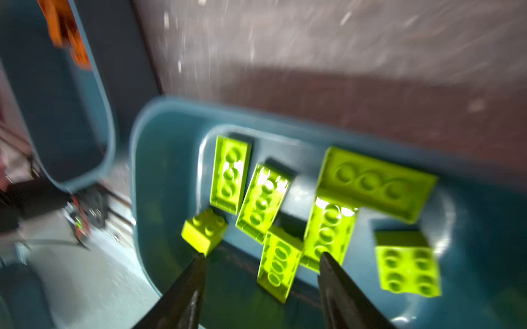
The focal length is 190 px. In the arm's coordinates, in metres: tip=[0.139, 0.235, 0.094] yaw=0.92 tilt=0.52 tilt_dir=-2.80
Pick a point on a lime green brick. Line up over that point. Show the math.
Lime green brick: at (407, 264)
Where the gripper would land: (296, 203)
Offset right in the image ≈ 0.079 m
Offset up in the image ≈ -0.019 m
Image right, in the arm's axes = (cos(yaw), sin(yaw)) = (cos(0.92), sin(0.92)) = (0.606, 0.796)
Image up, in the arm's axes = (-sin(yaw), cos(yaw)) = (-0.796, 0.606)
Move = offset right × image right + offset up × image up = 0.079 × (0.606, 0.796) + (-0.019) × (-0.796, 0.606) = (0.063, 0.051) m
New position = tip + move = (0.139, 0.235) + (0.063, 0.051) = (0.202, 0.286) m
Length of the move = √(0.063² + 0.051²) = 0.081 m
Lined up to begin with (within 0.02 m)? 0.081 ≥ 0.02, so no
